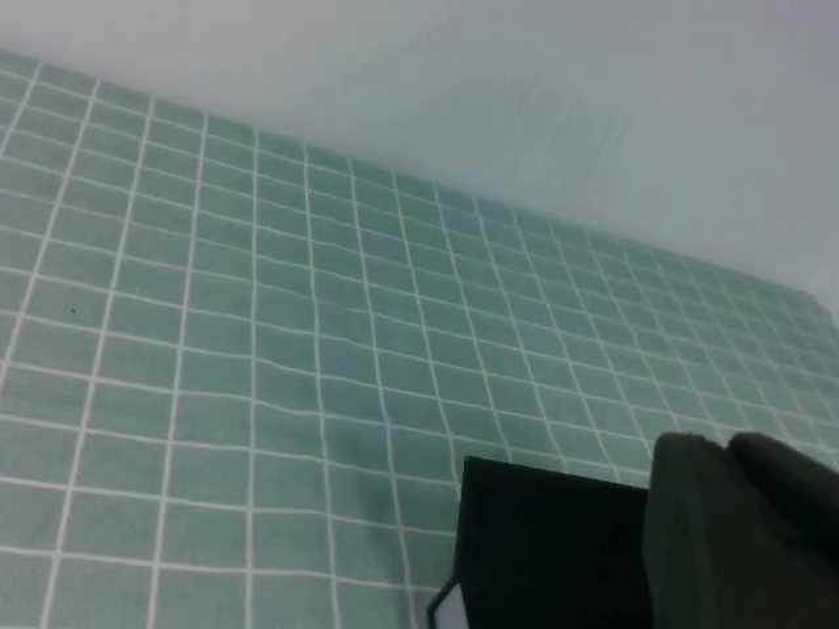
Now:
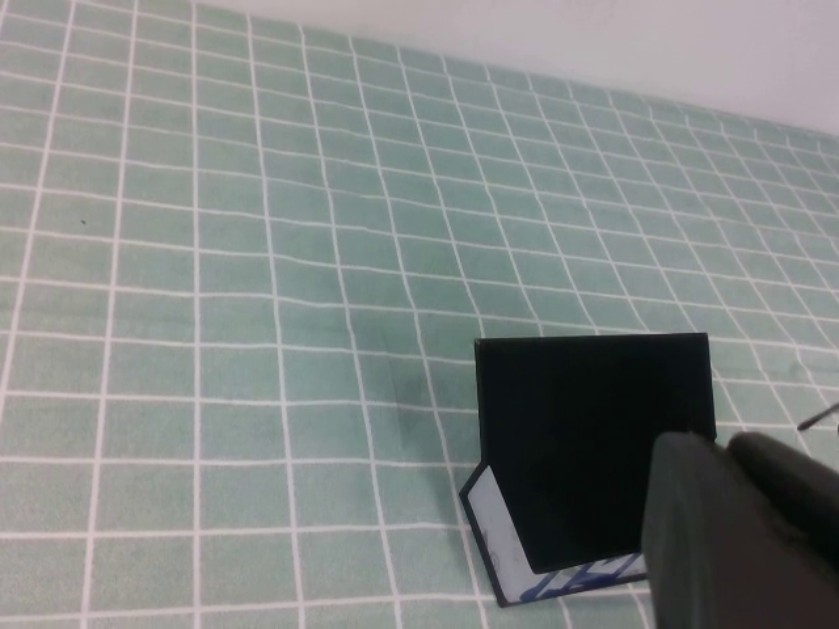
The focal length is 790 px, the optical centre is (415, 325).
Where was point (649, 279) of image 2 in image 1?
[617, 415]
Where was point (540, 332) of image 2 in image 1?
[509, 457]
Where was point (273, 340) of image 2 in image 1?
[246, 443]
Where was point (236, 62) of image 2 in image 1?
[240, 172]
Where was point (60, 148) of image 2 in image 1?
[60, 237]
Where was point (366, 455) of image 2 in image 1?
[327, 570]
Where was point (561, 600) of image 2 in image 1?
out of view
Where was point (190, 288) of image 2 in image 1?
[170, 385]
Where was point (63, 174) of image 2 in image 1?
[59, 263]
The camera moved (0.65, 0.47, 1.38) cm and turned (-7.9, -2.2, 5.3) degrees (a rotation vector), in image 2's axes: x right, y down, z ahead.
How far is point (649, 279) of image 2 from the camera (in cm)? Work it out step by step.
Match in image 1: (617, 415)
Lens distortion: small
Without the rotation = (617, 415) rotated by (7.9, 2.2, -5.3) degrees = (651, 286)
Disparity in y = 286 - 279 = 7 px, too small to triangulate
Depth by eye ≈ 65.9 cm
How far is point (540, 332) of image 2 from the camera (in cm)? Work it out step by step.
Match in image 1: (509, 457)
Lens distortion: small
Without the rotation = (509, 457) rotated by (7.9, 2.2, -5.3) degrees = (545, 337)
Disparity in x = 545 - 540 = 5 px, too small to triangulate
Depth by eye ≈ 57.3 cm
